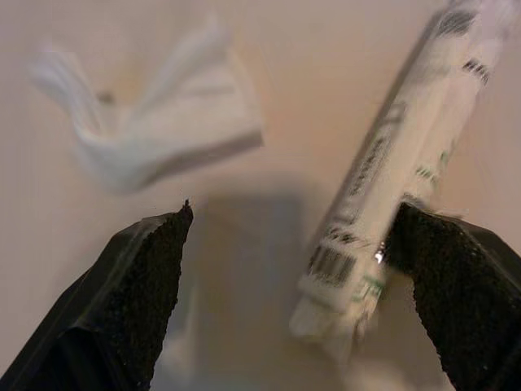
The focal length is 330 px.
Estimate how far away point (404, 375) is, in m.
0.094
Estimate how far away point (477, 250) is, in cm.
6.7
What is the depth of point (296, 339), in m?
0.100
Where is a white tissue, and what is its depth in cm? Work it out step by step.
Location: (196, 117)
Endpoints: (73, 125), (239, 64)
Size in pixels = √((239 - 73)² + (125 - 64)²) = 177 px
Actual size ≈ 6.9 cm
Distance = focal length × actual size / size in pixels = 330 × 6.9 / 177 = 12.9 cm
